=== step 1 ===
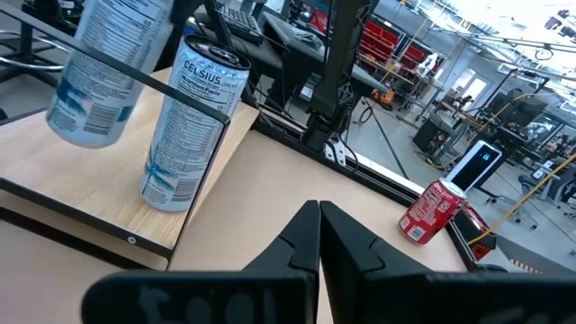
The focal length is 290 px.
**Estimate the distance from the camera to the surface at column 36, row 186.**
about 0.238 meters

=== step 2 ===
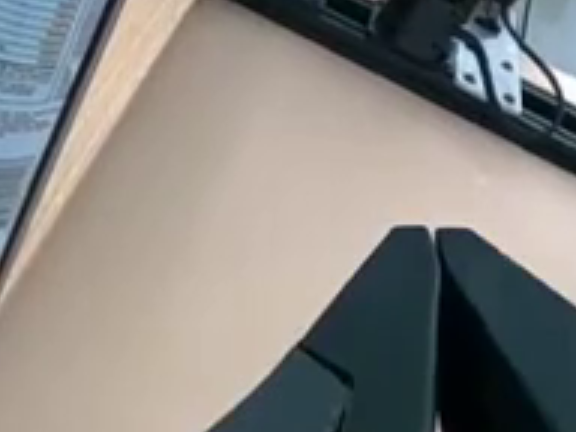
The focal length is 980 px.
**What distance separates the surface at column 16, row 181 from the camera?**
about 0.266 meters

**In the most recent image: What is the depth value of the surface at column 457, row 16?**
about 0.634 meters

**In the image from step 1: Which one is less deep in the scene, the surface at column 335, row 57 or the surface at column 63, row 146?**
the surface at column 63, row 146

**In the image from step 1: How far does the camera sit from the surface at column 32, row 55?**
about 1.703 meters

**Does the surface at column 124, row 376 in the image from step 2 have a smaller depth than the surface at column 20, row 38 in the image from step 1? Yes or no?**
yes

